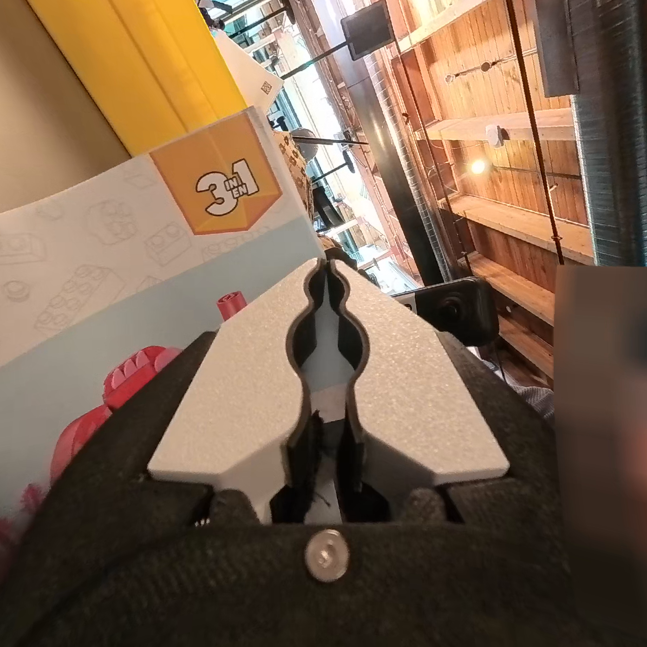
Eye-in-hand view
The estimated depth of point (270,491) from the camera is 0.07 metres.
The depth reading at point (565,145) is 3.49 metres.
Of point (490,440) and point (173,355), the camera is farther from point (173,355).
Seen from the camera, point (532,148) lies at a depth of 3.98 metres.
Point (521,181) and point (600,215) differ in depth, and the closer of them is point (600,215).
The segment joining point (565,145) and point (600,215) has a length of 1.52 metres.
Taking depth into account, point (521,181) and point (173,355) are 5.39 metres apart.
